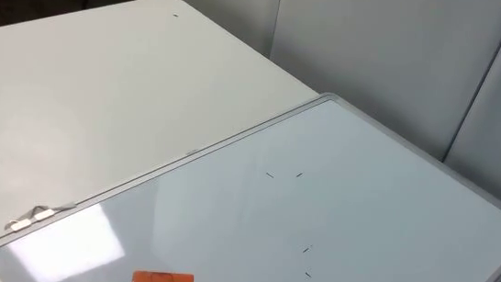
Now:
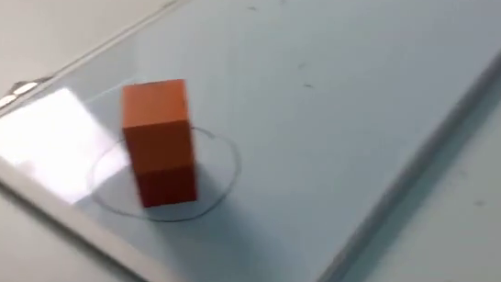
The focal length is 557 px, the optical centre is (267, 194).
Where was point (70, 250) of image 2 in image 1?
out of view
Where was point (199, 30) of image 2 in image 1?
[220, 188]
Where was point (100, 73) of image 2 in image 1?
[119, 213]
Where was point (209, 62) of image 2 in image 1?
[222, 224]
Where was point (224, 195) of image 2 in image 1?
out of view
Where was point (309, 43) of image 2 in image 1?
[317, 225]
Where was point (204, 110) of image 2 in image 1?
[206, 277]
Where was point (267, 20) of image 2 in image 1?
[283, 191]
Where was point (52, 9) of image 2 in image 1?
[90, 132]
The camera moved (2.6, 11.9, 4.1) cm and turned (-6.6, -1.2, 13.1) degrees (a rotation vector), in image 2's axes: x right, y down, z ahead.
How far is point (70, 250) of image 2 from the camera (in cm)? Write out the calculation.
In image 1: out of view, so can't triangulate
Depth by eye ~ 46.9 cm
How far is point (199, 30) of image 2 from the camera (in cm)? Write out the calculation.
In image 1: (220, 188)
Lens distortion: small
Corrected for the turn = (220, 188) rotated by (6.6, 1.2, -13.1) degrees = (224, 134)
Disparity in y = 134 - 30 = 104 px
Pixels from centre = 134 - 194 = -60 px
Depth = (focal length * move down - pixels from centre * move ahead) / disparity = (557 * 11.9 - (-60) * 4.1) / 104 = (6628.3 - (-246)) / 104 = 6874.3 / 104 = 66.1 cm
